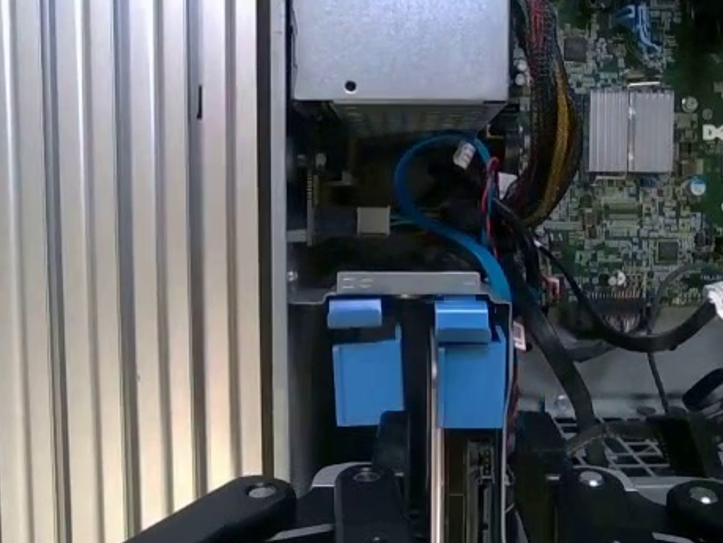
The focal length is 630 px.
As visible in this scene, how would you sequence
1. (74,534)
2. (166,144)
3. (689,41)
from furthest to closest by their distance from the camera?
(74,534) → (166,144) → (689,41)

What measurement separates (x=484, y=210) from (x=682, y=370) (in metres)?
0.184

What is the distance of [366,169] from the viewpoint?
263 mm

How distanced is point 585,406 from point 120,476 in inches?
10.77

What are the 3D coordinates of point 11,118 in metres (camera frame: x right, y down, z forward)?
(-0.194, -0.085, 0.358)

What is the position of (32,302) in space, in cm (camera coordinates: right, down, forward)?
(-18.5, 1.7, 36.7)

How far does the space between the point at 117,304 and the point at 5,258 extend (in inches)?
2.66

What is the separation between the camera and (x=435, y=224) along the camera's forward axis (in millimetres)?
248

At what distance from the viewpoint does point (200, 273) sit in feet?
1.182

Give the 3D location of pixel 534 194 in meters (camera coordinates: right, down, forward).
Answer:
(0.072, -0.032, 0.254)

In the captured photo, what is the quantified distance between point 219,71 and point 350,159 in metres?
0.150

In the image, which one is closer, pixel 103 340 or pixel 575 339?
pixel 575 339

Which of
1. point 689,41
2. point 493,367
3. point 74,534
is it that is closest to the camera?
point 493,367

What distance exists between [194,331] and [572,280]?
0.694 ft

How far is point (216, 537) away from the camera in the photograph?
9.6cm

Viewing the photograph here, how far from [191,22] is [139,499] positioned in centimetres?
27.4

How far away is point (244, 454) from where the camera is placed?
0.368m

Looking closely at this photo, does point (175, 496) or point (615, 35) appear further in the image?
point (175, 496)

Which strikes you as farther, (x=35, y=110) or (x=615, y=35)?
(x=35, y=110)

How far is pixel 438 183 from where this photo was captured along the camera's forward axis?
261 mm

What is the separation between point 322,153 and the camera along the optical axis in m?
0.213

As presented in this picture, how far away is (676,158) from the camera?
311 millimetres

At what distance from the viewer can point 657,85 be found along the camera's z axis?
0.307 metres
